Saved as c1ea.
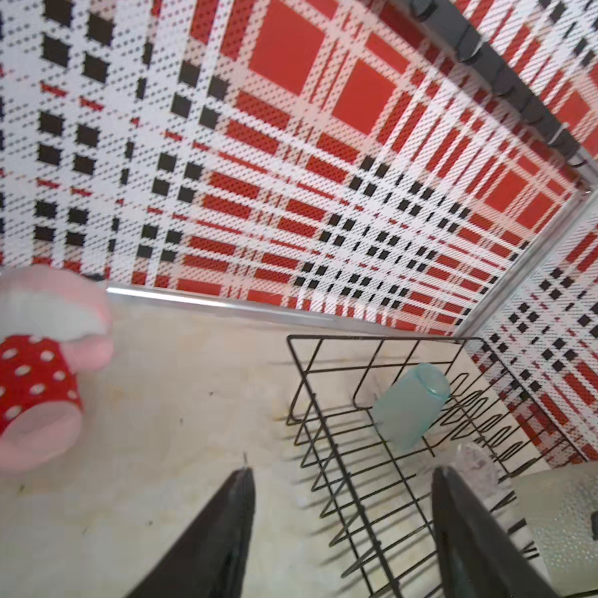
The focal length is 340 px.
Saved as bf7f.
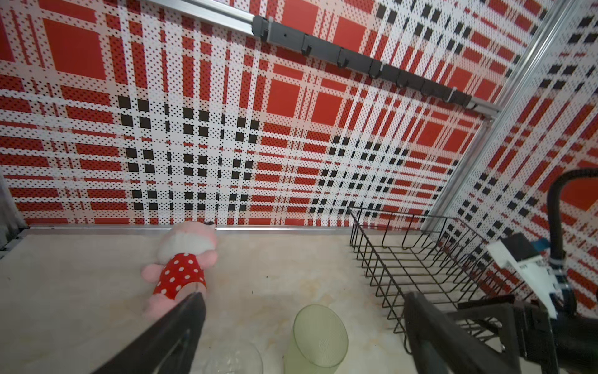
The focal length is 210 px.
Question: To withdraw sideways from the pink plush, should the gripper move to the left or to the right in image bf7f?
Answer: right

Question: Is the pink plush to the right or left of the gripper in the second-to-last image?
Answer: left

